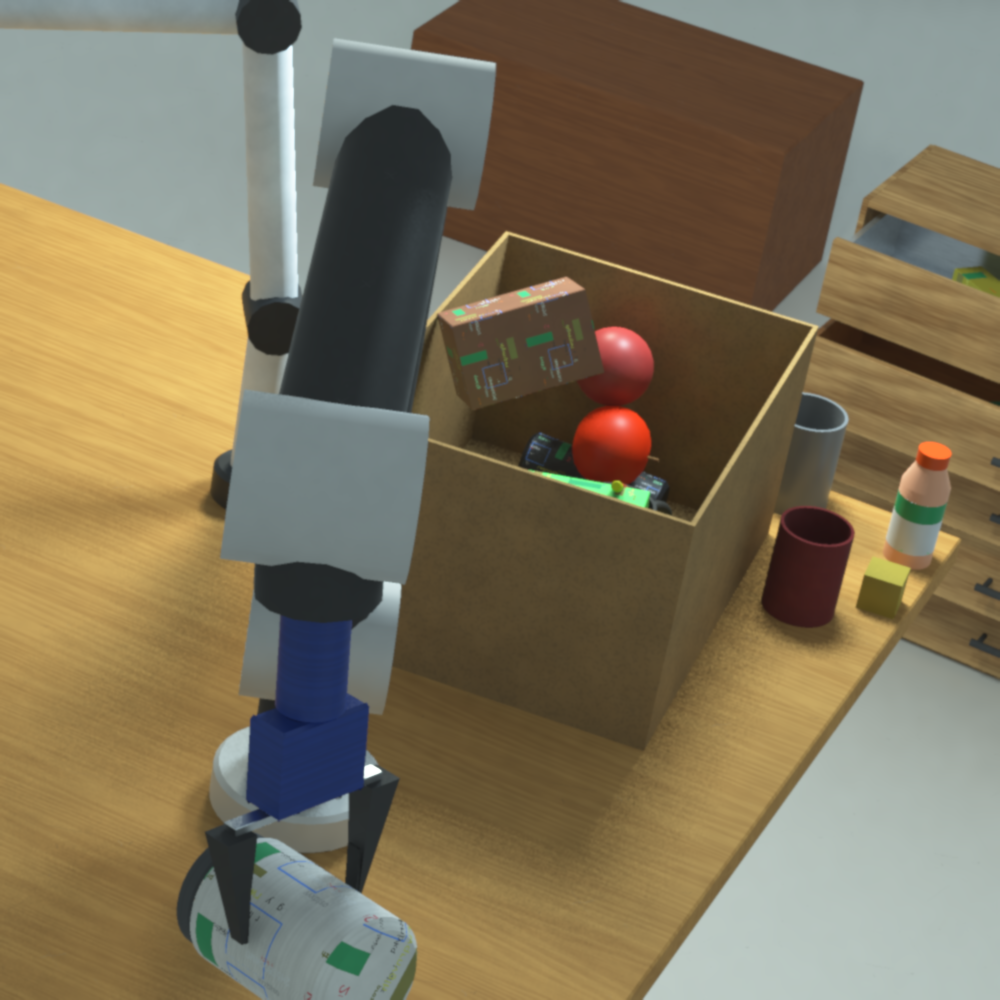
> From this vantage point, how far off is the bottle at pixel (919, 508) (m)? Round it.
Around 2.9 m.
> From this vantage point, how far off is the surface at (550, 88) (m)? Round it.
Around 5.1 m.
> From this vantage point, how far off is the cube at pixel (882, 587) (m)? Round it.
Around 2.8 m.
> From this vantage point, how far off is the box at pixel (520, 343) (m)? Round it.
Around 2.7 m.
